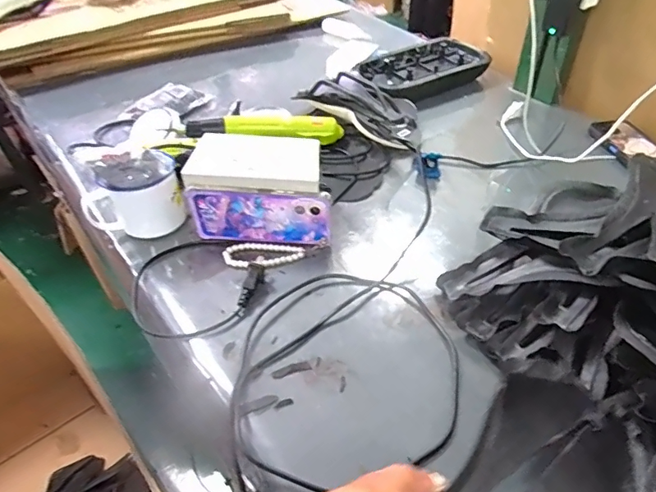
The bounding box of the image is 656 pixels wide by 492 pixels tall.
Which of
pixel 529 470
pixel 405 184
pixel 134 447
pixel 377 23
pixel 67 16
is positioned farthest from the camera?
pixel 134 447

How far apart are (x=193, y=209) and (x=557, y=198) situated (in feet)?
1.445

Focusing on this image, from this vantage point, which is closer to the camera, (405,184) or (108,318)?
(405,184)

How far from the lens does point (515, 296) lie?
19.86 inches

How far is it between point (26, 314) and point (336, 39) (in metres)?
1.033

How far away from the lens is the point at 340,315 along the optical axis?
0.523 meters

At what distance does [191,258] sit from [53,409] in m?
1.163

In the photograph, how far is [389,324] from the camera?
506 millimetres

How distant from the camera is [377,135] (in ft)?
2.489

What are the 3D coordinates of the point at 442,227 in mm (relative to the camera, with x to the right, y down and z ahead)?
(159, -25, 626)

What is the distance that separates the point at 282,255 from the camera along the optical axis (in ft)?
1.986

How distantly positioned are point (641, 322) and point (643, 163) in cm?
19.3

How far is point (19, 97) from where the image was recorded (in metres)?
0.966

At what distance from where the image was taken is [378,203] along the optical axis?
680 mm

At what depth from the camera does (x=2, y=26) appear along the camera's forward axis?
3.249ft

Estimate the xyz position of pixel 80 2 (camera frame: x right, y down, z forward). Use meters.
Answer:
(-0.500, -0.497, 1.069)

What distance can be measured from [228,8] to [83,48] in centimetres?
32.6

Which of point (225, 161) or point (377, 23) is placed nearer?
point (225, 161)

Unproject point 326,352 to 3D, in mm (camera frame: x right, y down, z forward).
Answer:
(0, 112, 488)

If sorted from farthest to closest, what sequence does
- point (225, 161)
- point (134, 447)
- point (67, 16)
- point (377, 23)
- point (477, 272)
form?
point (134, 447), point (377, 23), point (67, 16), point (225, 161), point (477, 272)

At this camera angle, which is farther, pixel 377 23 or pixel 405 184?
pixel 377 23

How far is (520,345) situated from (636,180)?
0.211 metres

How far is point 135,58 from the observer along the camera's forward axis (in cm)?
101.9
